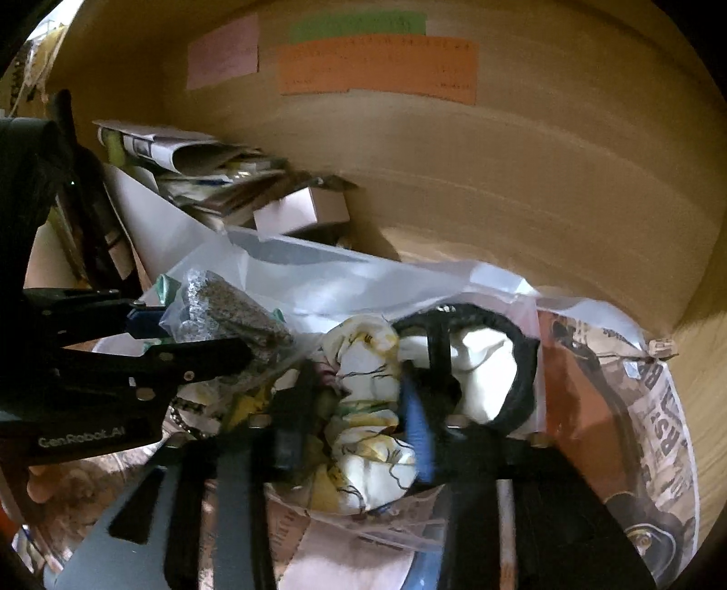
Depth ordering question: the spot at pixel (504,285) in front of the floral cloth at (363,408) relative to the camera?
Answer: no
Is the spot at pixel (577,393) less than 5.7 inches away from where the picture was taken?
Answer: no
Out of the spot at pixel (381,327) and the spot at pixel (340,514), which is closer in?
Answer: The spot at pixel (340,514) is in front.
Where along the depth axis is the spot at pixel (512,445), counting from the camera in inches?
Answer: 2.6 inches from the camera.
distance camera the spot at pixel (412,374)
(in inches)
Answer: Roughly 3.9 inches from the viewpoint.
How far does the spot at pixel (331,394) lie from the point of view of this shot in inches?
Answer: Somewhere near 3.9 inches.
